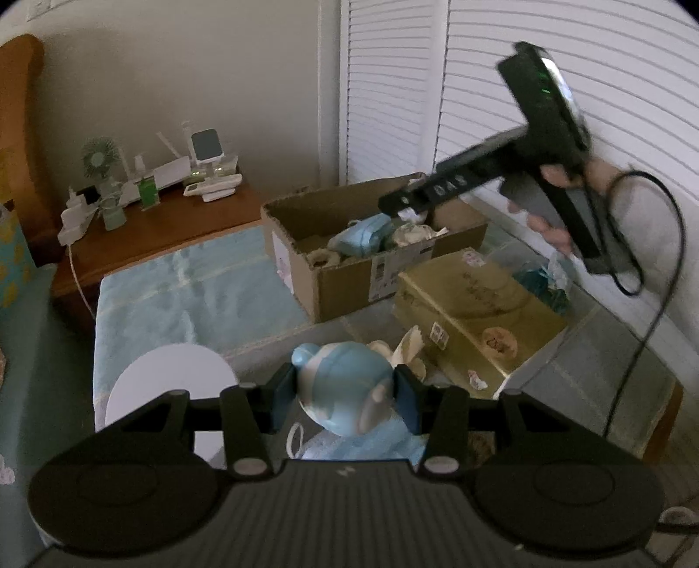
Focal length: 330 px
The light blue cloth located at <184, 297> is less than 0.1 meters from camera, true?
no
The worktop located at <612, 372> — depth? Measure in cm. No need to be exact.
25 centimeters
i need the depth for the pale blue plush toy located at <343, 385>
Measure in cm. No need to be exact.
12 centimeters
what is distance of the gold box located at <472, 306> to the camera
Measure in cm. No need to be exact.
24 centimeters
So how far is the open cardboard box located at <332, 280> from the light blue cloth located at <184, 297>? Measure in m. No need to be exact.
0.18 meters
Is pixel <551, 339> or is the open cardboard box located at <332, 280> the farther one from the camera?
the open cardboard box located at <332, 280>
